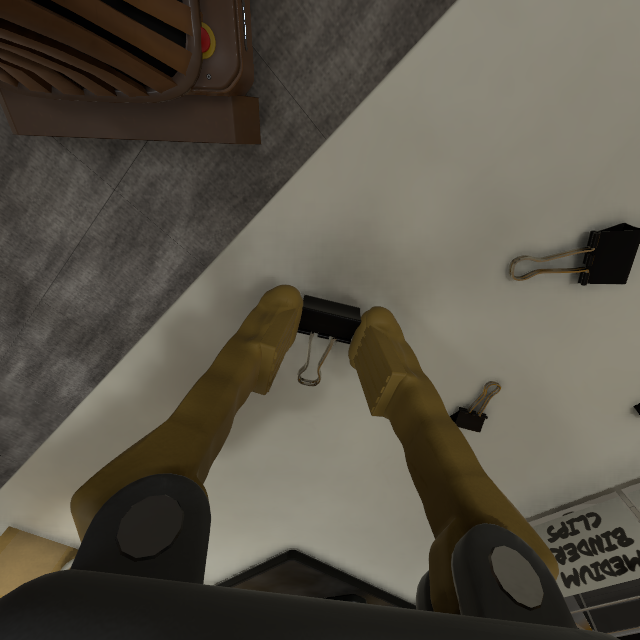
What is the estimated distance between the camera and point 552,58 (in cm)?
10.9

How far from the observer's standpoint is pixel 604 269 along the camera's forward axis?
0.14 m

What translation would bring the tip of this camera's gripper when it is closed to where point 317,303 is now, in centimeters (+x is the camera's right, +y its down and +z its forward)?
(-0.4, -0.9, -0.5)

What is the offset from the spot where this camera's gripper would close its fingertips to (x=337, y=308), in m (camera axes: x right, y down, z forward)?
(0.005, -0.007, -0.004)

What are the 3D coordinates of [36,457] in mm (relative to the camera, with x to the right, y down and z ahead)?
(-219, 106, 235)

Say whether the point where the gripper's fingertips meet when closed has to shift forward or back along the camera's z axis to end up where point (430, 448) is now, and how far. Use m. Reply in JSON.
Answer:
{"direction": "back", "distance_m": 0.053}

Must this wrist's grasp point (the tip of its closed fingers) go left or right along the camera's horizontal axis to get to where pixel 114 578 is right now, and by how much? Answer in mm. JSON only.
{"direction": "left", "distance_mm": 27}

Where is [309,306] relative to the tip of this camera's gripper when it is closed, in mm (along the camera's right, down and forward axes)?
(-7, -8, -8)

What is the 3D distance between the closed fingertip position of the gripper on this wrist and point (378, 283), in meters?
0.04

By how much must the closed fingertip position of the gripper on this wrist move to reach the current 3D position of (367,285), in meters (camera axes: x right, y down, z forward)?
(0.021, -0.020, 0.021)

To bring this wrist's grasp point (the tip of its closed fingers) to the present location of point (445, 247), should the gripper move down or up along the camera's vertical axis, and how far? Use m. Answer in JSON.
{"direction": "up", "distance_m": 0.037}

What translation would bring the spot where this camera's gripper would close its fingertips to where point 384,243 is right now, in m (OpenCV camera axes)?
(0.028, -0.039, 0.009)

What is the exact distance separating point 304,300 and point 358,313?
0.02 m

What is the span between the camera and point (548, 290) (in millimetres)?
156

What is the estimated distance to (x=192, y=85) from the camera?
0.55 m

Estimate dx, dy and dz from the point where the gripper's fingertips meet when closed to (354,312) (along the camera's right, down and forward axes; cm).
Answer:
(1.2, -0.6, -0.3)

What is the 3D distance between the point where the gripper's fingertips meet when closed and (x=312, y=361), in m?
0.05

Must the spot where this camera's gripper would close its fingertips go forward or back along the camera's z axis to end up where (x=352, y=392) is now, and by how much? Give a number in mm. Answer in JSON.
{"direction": "forward", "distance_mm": 59}
